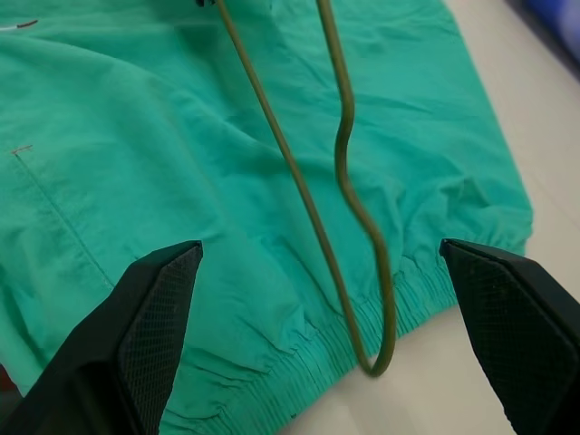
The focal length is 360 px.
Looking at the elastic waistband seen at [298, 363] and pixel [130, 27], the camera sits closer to the elastic waistband seen at [298, 363].
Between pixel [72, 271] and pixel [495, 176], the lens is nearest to pixel [72, 271].
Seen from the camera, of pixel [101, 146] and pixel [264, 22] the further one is pixel [264, 22].
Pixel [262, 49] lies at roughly 25.3 cm from the camera.
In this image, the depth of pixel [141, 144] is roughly 18.9 cm.
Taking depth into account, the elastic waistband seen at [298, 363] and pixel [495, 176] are 21.9 cm apart.
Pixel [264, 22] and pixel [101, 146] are 15.3 cm apart.
